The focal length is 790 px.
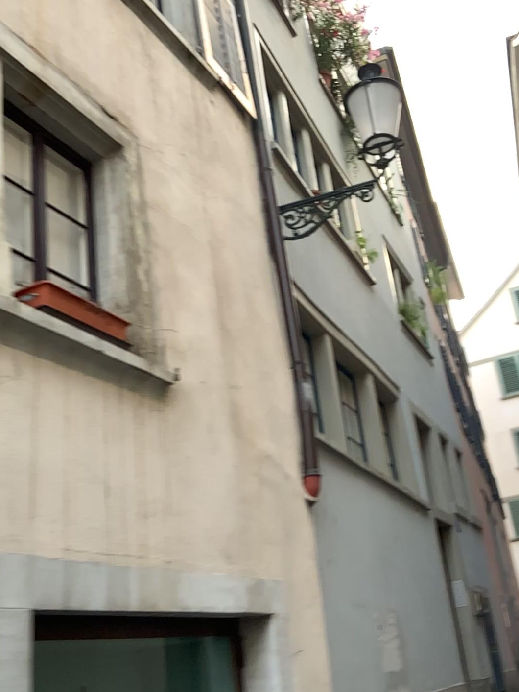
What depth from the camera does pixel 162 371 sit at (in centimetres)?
387

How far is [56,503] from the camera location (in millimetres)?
3048

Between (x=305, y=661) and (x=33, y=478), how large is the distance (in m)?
2.14

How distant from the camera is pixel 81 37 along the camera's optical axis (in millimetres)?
4298

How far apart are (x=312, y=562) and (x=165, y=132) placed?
283cm

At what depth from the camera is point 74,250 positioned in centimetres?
405

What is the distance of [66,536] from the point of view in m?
3.06

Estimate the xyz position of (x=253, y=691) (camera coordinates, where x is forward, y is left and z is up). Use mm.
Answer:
(4109, 28, -1797)

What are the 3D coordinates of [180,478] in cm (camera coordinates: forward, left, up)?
(385, 38, -64)

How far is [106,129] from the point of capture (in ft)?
13.9

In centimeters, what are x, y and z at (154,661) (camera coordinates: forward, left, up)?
(428, 57, -171)

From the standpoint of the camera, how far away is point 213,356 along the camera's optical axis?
4498 mm

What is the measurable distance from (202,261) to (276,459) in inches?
50.9

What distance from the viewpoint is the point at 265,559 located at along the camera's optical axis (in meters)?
4.38

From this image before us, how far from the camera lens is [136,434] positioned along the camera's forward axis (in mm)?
3629
